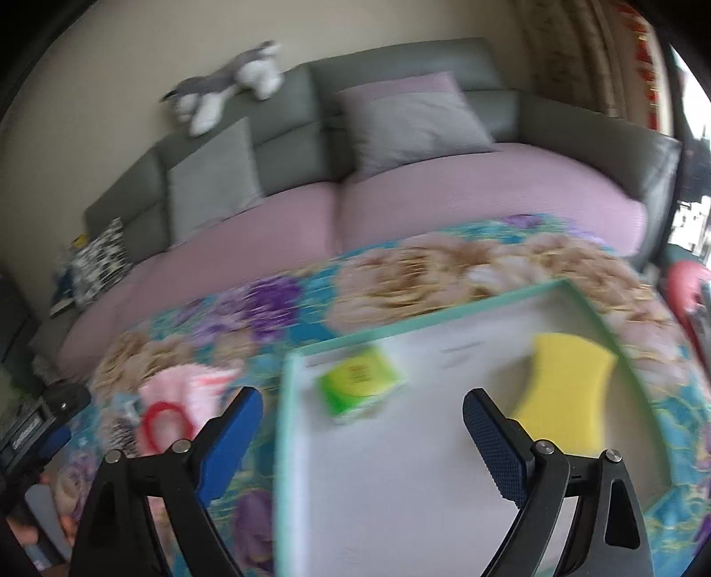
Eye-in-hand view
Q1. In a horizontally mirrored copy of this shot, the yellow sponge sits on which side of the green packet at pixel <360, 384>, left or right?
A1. left

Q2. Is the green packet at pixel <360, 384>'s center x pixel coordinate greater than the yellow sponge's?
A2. no

